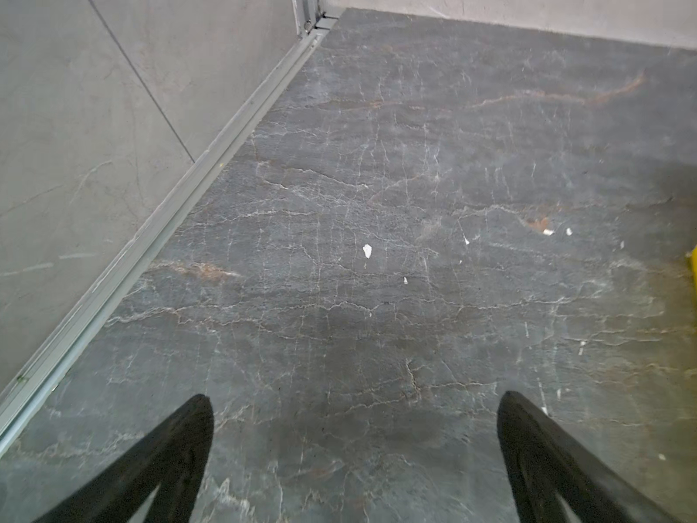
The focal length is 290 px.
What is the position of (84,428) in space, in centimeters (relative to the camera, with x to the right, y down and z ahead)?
(-15.4, 9.1, 17.7)

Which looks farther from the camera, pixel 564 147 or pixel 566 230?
pixel 564 147

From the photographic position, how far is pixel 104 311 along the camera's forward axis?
21.5cm

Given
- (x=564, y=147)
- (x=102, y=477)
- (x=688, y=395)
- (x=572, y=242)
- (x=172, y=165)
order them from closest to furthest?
(x=102, y=477) → (x=688, y=395) → (x=572, y=242) → (x=564, y=147) → (x=172, y=165)

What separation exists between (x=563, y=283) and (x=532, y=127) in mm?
152

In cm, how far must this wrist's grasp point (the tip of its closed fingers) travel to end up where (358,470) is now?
8.1

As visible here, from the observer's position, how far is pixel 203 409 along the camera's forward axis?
0.095m

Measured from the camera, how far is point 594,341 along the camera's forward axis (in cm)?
17.4

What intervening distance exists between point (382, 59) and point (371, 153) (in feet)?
0.508

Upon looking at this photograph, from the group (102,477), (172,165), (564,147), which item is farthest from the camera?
(172,165)

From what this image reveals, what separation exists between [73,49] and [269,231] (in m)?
0.184

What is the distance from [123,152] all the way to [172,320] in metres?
0.163

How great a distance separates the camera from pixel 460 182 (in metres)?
0.240

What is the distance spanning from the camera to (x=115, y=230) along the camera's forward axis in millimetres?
275

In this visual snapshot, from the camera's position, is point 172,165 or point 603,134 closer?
point 603,134

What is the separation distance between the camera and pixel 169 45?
10.61 inches

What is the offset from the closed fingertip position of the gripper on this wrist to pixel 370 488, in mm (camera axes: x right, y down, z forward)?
(10, 60, 56)

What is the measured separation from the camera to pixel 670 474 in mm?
144

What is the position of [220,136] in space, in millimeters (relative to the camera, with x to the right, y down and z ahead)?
(-145, -133, 332)

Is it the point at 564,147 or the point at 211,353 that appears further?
the point at 564,147

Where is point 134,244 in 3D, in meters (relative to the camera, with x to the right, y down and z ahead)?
(-0.202, -0.015, 0.281)

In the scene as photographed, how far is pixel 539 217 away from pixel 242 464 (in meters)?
0.248

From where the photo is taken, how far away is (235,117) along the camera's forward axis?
334mm

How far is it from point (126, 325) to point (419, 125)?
28.5 centimetres

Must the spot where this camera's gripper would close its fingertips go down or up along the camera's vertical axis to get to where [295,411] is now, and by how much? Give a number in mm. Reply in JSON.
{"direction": "down", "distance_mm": 32}

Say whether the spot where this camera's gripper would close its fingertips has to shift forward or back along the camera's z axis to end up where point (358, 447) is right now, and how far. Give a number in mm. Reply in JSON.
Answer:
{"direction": "forward", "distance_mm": 65}

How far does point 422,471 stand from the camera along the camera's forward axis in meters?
0.153
